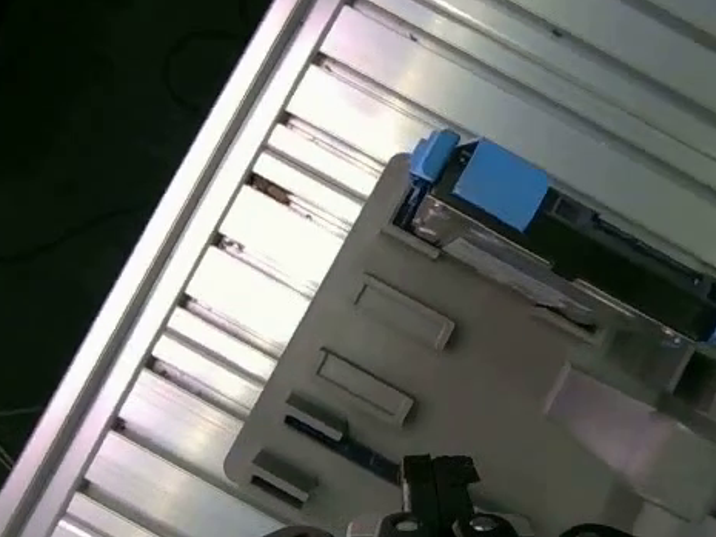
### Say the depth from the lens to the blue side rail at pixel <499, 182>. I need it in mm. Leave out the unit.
188

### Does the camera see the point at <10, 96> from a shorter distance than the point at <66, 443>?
no

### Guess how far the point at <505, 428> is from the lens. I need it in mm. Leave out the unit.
336

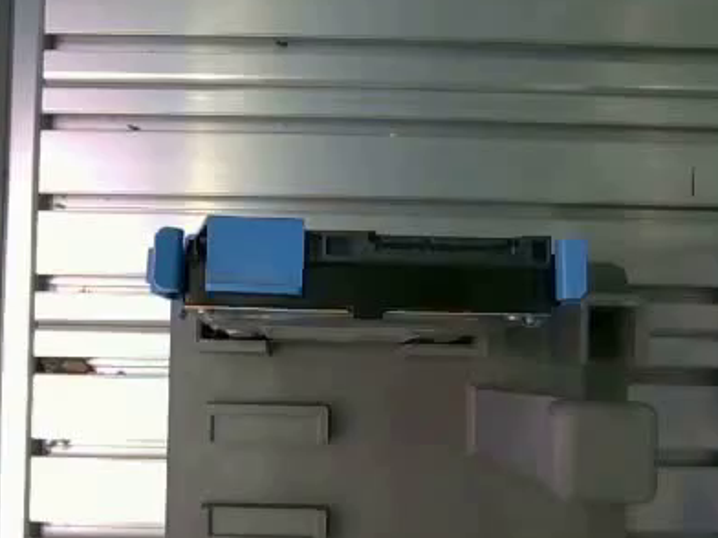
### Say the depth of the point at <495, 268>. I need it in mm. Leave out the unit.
202

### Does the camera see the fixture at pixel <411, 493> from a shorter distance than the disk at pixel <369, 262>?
no

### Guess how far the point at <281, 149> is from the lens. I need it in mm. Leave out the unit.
359

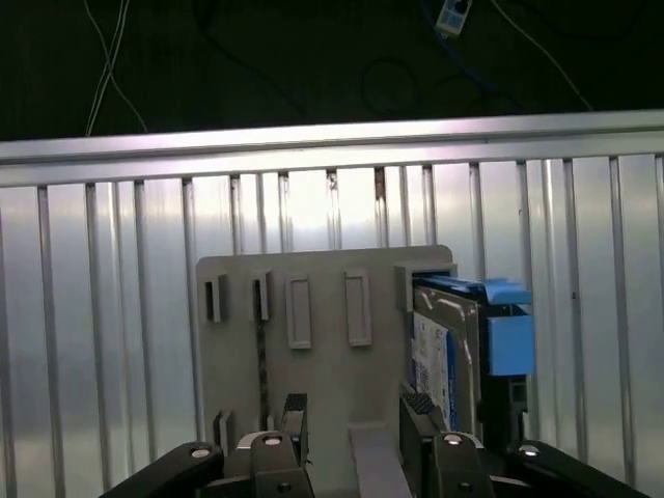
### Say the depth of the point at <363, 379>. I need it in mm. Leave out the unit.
330

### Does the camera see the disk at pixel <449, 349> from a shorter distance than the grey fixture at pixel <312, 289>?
yes

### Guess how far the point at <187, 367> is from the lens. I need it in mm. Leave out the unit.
338

